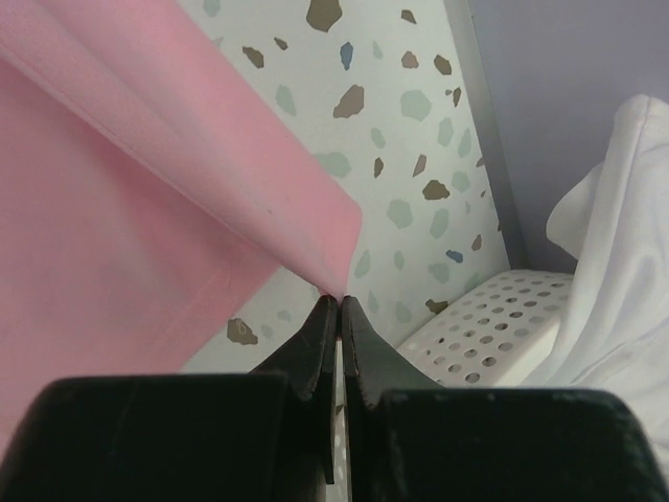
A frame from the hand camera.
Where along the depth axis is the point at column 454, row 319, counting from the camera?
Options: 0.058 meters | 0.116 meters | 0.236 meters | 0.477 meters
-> 0.236 meters
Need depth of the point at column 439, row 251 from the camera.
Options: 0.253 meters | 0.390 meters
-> 0.253 meters
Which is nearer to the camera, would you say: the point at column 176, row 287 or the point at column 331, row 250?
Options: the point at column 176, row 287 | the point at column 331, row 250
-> the point at column 176, row 287
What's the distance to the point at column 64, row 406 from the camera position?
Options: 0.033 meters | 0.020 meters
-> 0.033 meters
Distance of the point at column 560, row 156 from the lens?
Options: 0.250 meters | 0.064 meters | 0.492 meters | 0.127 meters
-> 0.250 meters
